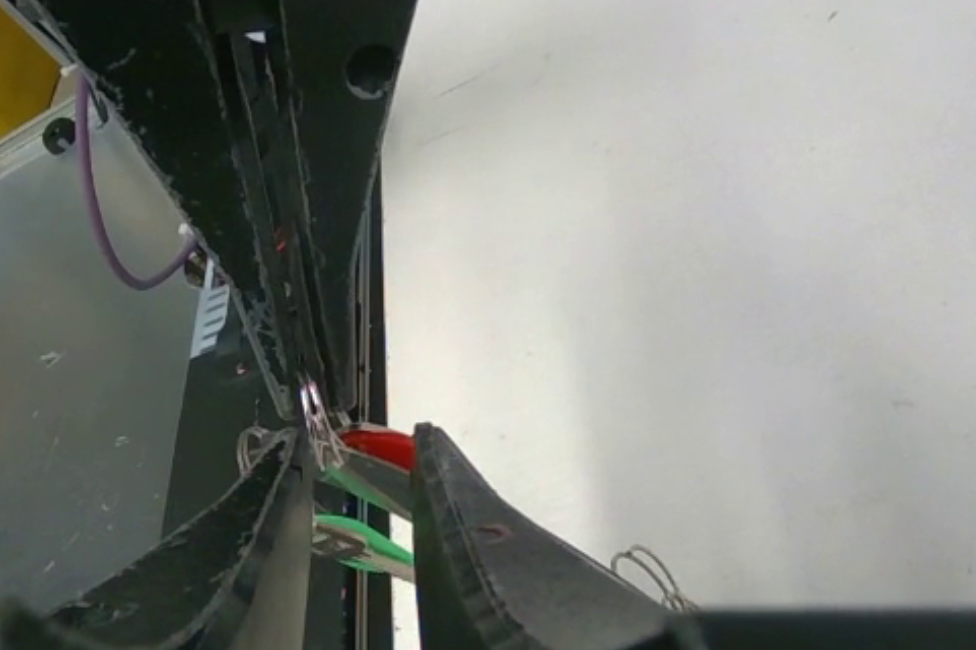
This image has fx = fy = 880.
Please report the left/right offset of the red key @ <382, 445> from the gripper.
Right 0.4 cm.
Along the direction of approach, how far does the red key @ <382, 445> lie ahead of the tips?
Approximately 1.5 cm.
